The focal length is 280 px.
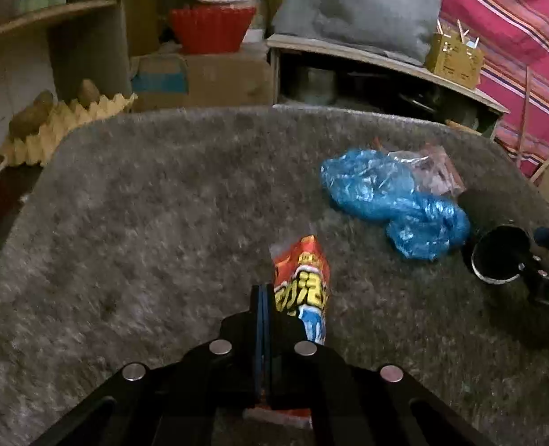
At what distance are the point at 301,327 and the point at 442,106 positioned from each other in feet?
3.27

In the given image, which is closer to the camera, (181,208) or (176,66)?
(181,208)

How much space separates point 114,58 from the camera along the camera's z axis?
490 millimetres

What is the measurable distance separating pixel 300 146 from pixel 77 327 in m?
0.26

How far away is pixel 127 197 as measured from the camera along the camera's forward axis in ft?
0.68

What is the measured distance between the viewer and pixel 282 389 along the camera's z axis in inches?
2.60

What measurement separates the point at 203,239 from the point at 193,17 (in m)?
0.61

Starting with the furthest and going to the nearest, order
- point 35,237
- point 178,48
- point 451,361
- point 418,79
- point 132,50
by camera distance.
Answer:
point 418,79, point 178,48, point 132,50, point 35,237, point 451,361

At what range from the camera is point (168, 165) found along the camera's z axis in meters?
0.24

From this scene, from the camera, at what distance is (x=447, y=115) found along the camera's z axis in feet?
2.52

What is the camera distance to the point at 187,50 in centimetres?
57.7

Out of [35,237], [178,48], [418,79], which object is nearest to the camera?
[35,237]

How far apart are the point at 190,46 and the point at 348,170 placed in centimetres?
60.2

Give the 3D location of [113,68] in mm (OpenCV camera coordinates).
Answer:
(-384, -380, 508)

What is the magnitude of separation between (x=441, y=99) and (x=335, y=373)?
3.349 ft

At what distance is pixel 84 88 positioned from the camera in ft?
1.57

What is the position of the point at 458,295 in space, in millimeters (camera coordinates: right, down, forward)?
(140, 54, 170)

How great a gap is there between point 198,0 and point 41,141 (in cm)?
61.1

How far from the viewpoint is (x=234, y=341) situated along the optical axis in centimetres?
8.4

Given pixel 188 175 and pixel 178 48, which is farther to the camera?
pixel 178 48

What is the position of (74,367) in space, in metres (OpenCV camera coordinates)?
(-0.112, 0.082, 0.108)

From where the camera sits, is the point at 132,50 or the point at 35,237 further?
the point at 132,50

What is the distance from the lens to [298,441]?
4.02 inches
